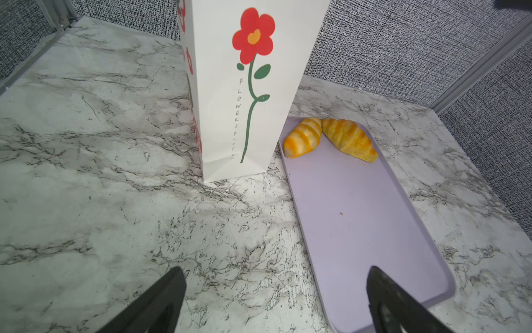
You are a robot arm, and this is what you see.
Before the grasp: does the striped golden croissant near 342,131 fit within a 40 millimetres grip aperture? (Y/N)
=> N
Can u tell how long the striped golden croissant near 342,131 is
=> Probably 123 millimetres.
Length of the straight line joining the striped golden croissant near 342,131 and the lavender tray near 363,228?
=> About 192 millimetres.
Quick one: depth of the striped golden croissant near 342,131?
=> Somewhere near 409 millimetres.
